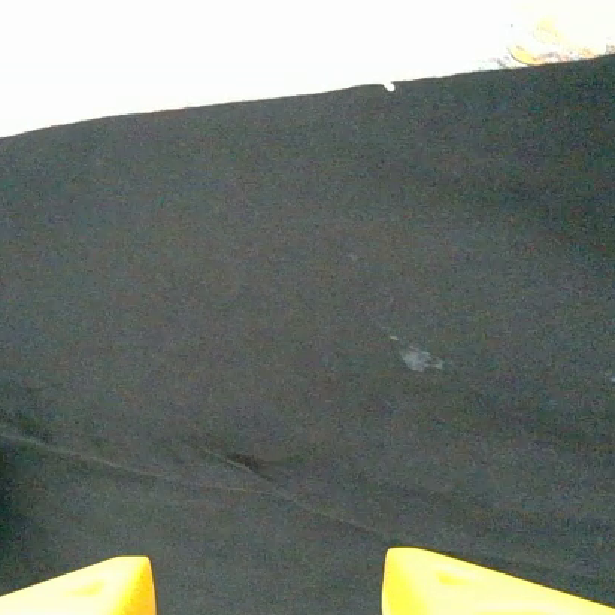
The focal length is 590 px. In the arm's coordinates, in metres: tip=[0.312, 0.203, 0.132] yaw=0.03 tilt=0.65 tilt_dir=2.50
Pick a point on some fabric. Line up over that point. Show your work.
Fabric: pixel (251, 344)
Where the gripper would land: (446, 446)
Offset right in the picture ≈ -0.074 m
Offset up in the picture ≈ 0.034 m
Picture right, in the arm's axes = (cos(yaw), sin(yaw)) = (cos(0.03), sin(0.03)) = (1.000, 0.030)
Picture up, in the arm's axes = (-sin(yaw), cos(yaw)) = (-0.030, 1.000)
Move = offset right · picture right + offset up · picture up = -0.074 · (1.000, 0.030) + 0.034 · (-0.030, 1.000) = (-0.075, 0.032) m
New position = tip + move = (0.312, 0.203) + (-0.075, 0.032) = (0.237, 0.235) m
Length of the move = √((-0.075)² + 0.032²) = 0.082 m
Lined up to begin with (within 0.02 m)? 0.082 ≥ 0.02, so no
